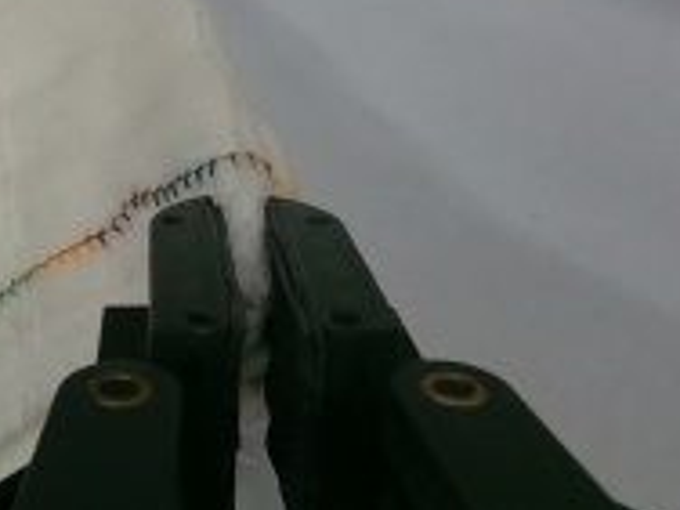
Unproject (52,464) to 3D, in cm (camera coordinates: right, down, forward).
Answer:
(-2.2, 1.6, 5.8)

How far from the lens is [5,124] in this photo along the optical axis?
0.162 meters

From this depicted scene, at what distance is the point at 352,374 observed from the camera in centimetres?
7.8

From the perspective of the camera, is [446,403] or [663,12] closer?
[446,403]

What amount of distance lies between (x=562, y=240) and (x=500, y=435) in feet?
0.293

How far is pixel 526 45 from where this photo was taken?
0.564ft

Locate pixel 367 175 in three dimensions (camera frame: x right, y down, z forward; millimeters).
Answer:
(5, -16, 162)

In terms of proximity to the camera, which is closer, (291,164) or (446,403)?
(446,403)

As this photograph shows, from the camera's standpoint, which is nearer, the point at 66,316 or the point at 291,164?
the point at 66,316

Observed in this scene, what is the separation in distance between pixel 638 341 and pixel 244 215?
70mm

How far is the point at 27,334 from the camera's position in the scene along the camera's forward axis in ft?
0.451

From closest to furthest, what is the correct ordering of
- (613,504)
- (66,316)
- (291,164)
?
(613,504) < (66,316) < (291,164)

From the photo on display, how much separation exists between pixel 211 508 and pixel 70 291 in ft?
0.236

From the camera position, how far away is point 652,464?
0.135m

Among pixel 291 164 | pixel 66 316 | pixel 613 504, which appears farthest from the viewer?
pixel 291 164

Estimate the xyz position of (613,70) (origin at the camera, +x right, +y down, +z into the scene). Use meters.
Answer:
(0.052, -0.037, 0.167)

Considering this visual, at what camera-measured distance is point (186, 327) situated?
3.00 inches

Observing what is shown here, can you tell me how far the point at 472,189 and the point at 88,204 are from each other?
0.242ft

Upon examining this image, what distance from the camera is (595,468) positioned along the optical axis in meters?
0.135

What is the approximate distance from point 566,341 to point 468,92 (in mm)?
55

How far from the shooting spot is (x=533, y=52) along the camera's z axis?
17.1cm

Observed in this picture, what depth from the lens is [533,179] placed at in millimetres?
158

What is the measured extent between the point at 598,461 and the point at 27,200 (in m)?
0.113
